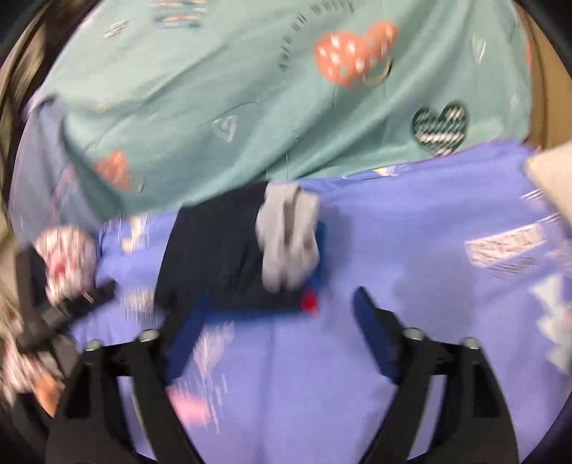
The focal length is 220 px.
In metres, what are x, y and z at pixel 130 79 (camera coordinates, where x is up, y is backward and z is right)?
(0.319, -0.285, -0.316)

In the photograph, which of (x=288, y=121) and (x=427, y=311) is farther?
(x=288, y=121)

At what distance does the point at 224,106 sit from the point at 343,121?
21.5cm

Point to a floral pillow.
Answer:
(66, 257)

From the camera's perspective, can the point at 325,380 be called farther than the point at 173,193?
No

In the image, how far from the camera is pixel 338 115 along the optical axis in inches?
13.29

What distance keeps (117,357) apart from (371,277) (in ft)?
0.838

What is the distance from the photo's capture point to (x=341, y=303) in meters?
0.240

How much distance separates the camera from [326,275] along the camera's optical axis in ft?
0.882

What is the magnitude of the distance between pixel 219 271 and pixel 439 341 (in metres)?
0.252

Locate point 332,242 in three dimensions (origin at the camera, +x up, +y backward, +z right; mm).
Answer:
(-11, -295, 67)

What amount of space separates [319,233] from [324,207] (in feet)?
0.169

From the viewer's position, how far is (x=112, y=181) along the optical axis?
0.481 meters

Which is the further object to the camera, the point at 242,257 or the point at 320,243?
the point at 320,243

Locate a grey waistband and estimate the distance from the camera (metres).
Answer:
(288, 235), 0.214 metres

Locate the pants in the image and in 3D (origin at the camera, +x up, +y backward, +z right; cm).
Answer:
(215, 257), at (-2.6, -23.3, -7.5)

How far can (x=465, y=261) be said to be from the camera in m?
0.211

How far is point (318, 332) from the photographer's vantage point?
8.96 inches

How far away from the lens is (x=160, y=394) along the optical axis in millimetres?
45

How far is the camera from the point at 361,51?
0.815 feet
